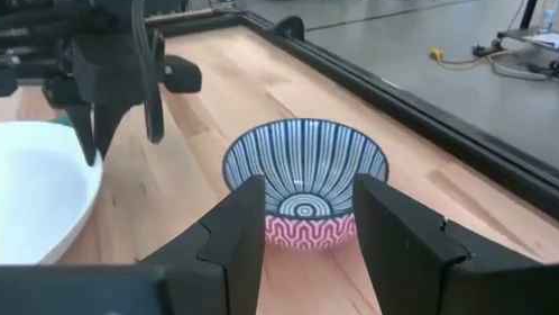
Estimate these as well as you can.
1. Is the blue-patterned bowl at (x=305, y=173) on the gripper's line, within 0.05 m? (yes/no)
No
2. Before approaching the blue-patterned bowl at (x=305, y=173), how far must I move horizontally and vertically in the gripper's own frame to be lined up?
Right 1.4 cm, down 9.3 cm
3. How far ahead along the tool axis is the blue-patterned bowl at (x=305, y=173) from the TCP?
~18.1 cm
